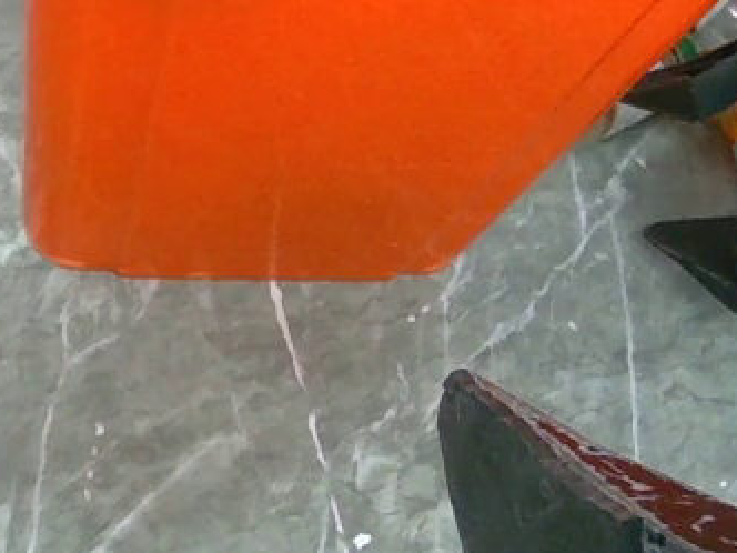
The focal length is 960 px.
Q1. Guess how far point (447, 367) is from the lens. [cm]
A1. 50.1 centimeters

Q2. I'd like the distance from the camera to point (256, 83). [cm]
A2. 34.8 centimeters

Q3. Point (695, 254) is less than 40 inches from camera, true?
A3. Yes

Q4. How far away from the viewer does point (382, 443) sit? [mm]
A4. 467 millimeters

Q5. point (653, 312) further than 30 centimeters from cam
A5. Yes

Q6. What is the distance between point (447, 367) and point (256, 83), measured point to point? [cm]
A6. 20.8 centimeters

